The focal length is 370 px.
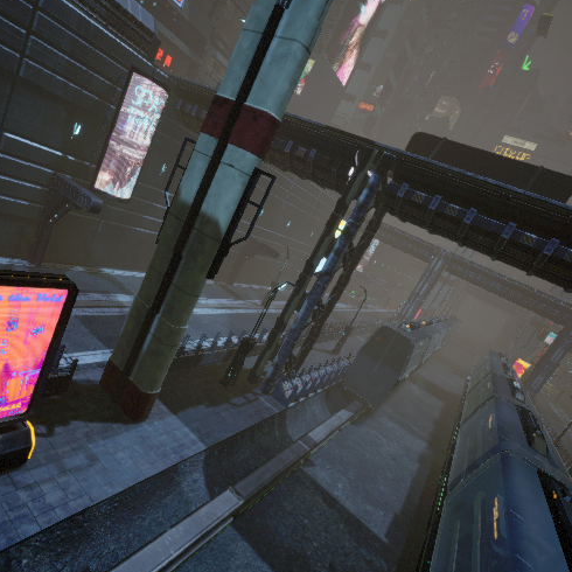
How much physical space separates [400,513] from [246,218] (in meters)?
24.6

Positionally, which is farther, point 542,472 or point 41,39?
point 41,39

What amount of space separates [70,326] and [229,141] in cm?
1060

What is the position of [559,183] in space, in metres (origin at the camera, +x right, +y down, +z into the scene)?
(12.17, -4.54, 18.11)

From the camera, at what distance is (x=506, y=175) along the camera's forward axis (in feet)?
62.5

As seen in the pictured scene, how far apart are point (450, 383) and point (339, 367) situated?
27.2 meters

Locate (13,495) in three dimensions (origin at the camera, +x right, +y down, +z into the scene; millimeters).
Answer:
(-6114, 4696, 7690)

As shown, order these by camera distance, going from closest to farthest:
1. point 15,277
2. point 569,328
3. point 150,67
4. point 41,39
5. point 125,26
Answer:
point 15,277
point 41,39
point 125,26
point 150,67
point 569,328

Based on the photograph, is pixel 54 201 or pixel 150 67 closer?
pixel 54 201

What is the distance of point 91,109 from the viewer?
18.1 m

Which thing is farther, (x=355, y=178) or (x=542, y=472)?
(x=355, y=178)

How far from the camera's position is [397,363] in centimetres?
2264

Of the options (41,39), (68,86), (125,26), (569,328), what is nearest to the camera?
(41,39)

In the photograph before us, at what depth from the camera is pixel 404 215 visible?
1625 cm

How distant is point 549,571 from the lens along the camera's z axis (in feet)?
29.5

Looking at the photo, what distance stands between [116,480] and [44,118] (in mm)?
16387

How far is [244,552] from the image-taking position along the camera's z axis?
10.6 m

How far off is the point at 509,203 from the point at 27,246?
21.9 meters

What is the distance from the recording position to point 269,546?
11244 mm

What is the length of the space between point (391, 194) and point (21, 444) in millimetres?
15106

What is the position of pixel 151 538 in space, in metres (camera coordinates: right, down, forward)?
(-3.62, 6.76, 9.45)

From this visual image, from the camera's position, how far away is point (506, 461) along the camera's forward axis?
1179cm

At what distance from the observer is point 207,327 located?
73.2ft
